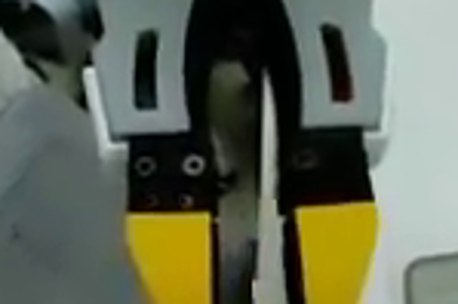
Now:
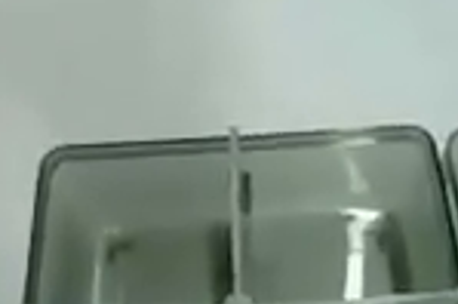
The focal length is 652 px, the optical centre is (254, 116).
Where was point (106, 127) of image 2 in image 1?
[410, 236]
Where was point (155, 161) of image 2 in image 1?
out of view
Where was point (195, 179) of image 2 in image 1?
out of view
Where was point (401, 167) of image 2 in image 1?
out of view
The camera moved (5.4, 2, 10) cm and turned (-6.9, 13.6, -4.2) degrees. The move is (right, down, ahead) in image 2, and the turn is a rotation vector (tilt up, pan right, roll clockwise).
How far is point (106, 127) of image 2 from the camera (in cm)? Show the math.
Same point in image 1: (410, 236)
Lens distortion: too large to triangulate
Depth by eye ≈ 24.3 cm
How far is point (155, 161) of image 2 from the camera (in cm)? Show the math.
Same point in image 1: out of view, so can't triangulate
Depth by eye ≈ 18.6 cm
